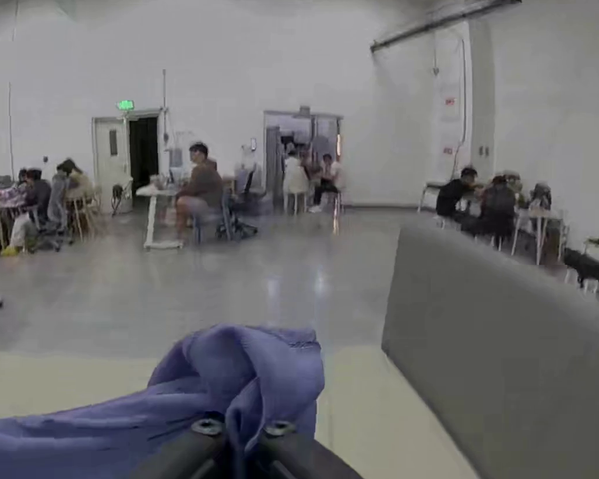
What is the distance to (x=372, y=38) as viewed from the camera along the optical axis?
6.473 meters

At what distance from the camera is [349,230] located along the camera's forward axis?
5463 mm

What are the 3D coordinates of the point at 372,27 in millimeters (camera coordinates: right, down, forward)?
(1781, -4699, 6399)

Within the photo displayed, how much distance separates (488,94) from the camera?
6.193 m

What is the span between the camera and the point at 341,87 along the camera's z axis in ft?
21.719

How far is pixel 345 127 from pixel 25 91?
6.812m

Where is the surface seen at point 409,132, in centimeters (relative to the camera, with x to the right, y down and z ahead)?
(258.2, -245.0, 725.1)

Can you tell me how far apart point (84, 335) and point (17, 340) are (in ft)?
1.722

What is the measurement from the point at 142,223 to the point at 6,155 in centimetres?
367.3

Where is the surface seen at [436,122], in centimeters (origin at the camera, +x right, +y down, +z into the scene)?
(331.6, -277.9, 729.4)

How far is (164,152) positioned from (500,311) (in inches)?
252.28

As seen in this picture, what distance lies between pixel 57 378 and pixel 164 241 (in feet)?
10.878

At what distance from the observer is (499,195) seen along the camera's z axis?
3.583m

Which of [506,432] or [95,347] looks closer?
[506,432]

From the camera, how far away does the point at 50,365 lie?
34.16 inches

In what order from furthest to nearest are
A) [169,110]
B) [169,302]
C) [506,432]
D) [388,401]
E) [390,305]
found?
[169,110] > [169,302] > [390,305] > [388,401] > [506,432]

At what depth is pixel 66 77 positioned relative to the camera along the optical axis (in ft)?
16.337

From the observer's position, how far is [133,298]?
8.311 feet

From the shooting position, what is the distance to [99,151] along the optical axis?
5.630m

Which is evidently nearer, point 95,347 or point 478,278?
point 478,278

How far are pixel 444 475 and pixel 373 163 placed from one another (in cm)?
710.1

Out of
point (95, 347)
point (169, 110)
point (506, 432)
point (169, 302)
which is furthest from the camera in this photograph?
point (169, 110)

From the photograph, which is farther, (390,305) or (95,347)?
(95,347)
